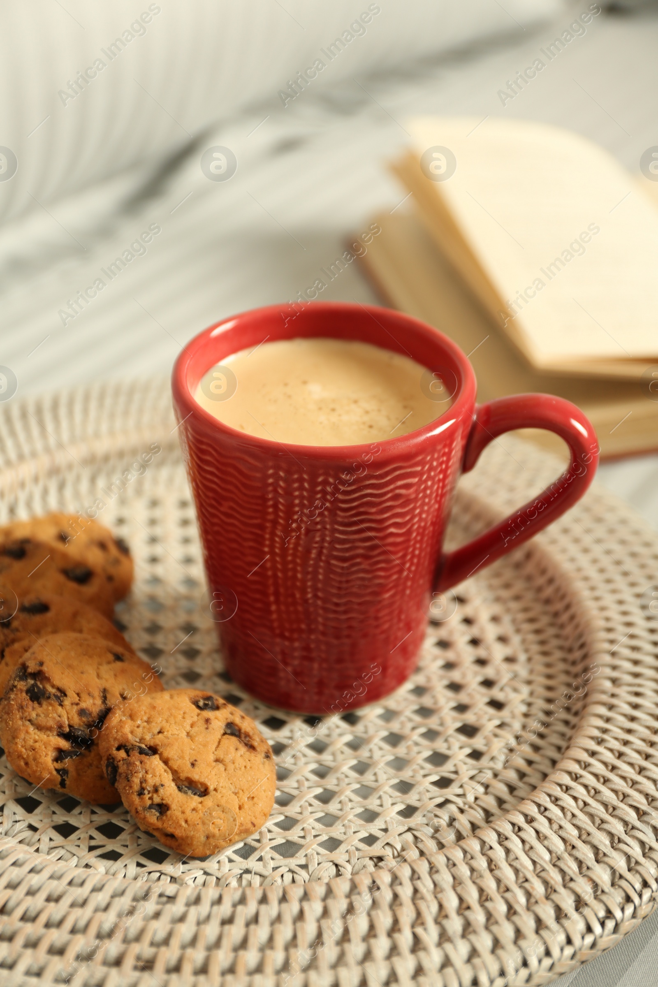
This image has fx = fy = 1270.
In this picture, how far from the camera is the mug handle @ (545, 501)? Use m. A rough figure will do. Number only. 0.38
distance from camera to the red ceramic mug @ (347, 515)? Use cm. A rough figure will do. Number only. 34
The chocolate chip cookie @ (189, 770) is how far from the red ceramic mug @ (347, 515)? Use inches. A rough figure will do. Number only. 3
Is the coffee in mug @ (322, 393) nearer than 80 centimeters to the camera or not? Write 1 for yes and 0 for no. 1
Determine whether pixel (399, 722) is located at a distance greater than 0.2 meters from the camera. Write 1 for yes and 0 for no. 1
